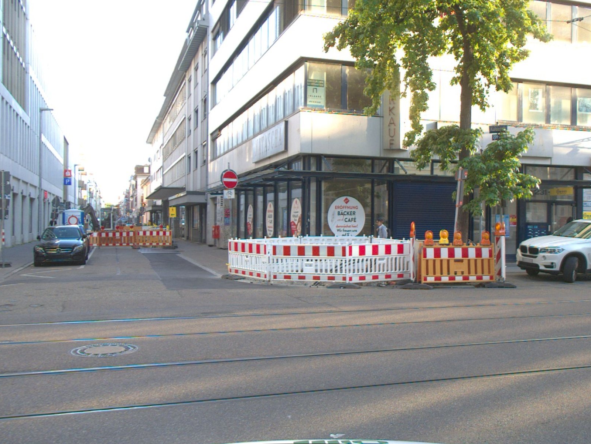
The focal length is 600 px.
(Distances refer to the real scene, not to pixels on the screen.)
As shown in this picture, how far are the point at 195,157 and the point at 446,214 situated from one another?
1099 inches

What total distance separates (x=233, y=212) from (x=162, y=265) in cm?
1009

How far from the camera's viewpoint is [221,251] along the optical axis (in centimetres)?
3115

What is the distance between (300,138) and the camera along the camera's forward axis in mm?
19725

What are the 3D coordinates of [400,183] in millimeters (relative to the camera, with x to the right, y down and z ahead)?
(3769, -1314, 21410)

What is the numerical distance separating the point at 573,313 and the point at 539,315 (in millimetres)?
750

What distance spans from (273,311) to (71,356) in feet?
13.3

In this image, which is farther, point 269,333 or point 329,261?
point 329,261

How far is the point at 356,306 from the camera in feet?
36.3

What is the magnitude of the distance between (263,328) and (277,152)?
13.2m

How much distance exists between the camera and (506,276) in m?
17.3

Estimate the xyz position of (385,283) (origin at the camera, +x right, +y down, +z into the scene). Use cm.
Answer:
(237, 155, 1560)

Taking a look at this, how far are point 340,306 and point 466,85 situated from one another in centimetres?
883

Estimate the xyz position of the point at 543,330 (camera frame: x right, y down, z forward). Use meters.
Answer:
(3.60, 1.50, 8.58)

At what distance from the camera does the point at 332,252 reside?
50.3 feet

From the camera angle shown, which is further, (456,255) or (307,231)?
(307,231)

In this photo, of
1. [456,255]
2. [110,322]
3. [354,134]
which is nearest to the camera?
[110,322]

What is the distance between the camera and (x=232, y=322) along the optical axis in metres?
9.28

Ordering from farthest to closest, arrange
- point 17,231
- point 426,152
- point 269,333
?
point 17,231
point 426,152
point 269,333

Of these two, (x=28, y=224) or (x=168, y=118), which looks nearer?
(x=28, y=224)

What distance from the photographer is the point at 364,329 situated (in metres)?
8.65

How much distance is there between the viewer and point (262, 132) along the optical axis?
2448cm

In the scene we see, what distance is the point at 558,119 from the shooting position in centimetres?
2357
